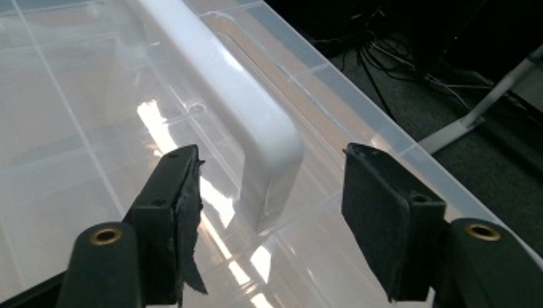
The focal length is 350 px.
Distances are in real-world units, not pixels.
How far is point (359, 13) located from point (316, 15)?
19.1cm

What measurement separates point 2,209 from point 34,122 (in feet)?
0.311

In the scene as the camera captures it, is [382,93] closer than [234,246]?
No

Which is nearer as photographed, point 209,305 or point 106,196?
point 209,305

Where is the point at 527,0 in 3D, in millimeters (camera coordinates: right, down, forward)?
(1051, -632, 1497)

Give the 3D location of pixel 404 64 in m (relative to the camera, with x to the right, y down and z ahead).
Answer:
(0.645, -0.435, 1.739)

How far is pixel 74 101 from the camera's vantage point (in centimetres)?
35.0

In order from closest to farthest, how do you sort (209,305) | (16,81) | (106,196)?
1. (209,305)
2. (106,196)
3. (16,81)

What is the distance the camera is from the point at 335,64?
161.4 cm

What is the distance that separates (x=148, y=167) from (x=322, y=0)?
4.749 ft

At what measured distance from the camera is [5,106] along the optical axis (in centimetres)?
32.5

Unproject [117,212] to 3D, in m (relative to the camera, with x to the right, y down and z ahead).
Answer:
(-0.133, 0.050, 0.292)

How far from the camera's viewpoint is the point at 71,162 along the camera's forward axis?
307 millimetres

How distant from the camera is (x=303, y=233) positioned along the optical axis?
0.327 metres

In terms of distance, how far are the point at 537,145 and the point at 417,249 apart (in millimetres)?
1937

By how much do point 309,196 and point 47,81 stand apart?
306 mm

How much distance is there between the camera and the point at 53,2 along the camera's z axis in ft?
1.424

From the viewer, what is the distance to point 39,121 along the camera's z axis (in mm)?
325

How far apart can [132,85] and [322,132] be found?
22.6 centimetres

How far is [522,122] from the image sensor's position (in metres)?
1.718

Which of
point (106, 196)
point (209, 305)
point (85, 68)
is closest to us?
point (209, 305)

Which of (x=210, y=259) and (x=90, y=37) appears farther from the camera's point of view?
(x=90, y=37)

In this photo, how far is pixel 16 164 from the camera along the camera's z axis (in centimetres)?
29.3
